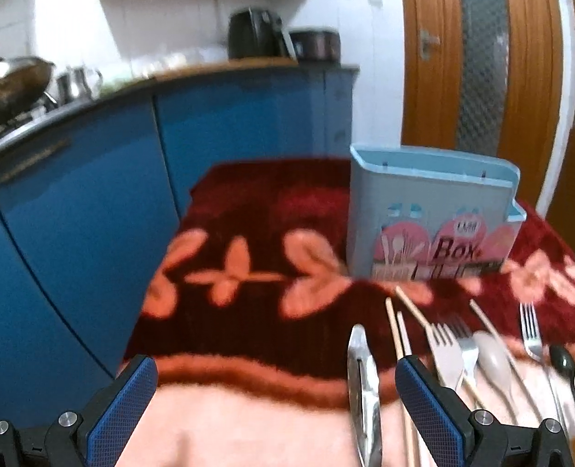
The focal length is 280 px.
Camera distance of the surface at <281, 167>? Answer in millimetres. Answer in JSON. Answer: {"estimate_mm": 489}
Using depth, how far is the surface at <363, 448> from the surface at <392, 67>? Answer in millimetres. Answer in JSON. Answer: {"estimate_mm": 1629}
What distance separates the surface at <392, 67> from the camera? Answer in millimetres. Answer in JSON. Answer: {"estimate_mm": 1272}
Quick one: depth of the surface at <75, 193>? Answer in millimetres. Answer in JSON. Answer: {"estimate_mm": 430}
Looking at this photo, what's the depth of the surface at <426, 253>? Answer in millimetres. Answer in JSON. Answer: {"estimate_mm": 233}
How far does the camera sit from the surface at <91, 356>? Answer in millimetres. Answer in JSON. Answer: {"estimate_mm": 513}
